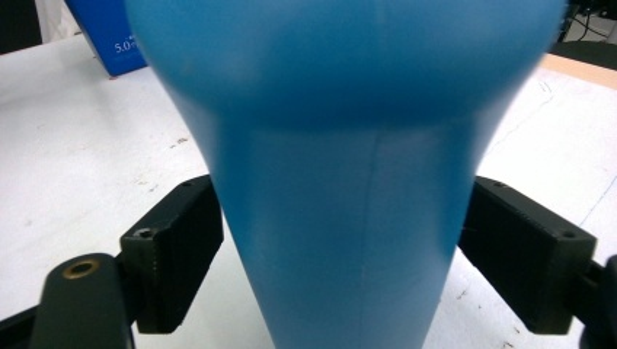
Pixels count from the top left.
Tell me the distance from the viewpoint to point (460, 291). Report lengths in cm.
16.8 centimeters
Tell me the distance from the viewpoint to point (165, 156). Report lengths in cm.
27.1 centimeters
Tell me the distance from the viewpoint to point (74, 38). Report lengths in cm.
51.8 centimeters
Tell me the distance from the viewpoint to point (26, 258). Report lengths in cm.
20.5 centimeters
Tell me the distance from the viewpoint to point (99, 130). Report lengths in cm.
30.9 centimeters
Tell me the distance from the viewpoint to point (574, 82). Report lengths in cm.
30.6 centimeters
